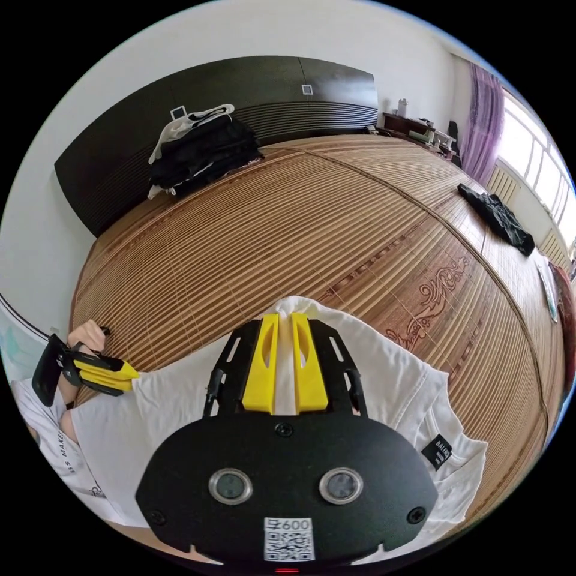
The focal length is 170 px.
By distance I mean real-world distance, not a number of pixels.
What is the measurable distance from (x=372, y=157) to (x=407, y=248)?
1.915ft

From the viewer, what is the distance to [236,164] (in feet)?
1.68

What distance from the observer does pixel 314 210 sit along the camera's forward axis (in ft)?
1.15

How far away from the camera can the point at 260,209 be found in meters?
0.38

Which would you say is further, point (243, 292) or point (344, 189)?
point (344, 189)

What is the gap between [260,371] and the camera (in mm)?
72

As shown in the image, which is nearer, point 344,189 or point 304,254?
point 304,254

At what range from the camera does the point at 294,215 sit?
0.35 metres

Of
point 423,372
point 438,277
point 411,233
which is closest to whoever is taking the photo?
point 423,372

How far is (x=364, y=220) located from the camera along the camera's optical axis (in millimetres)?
320

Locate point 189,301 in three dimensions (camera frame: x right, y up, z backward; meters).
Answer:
(-0.177, -0.009, -0.274)

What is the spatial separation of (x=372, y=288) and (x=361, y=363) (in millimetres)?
117

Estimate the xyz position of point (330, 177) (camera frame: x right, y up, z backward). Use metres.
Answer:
(0.126, 0.352, -0.424)

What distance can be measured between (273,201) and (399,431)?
509 millimetres

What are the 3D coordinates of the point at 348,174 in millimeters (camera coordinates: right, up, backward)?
(190, 378, -429)

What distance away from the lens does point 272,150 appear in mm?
631

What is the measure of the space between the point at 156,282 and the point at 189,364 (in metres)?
0.22

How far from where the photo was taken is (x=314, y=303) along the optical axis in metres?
0.23

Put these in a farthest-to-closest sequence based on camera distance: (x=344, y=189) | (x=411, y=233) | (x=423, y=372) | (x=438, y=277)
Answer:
(x=344, y=189) → (x=411, y=233) → (x=438, y=277) → (x=423, y=372)

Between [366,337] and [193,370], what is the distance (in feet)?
0.83

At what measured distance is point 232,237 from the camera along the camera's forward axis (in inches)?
13.28

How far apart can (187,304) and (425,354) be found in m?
0.39

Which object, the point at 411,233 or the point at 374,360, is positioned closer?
the point at 374,360
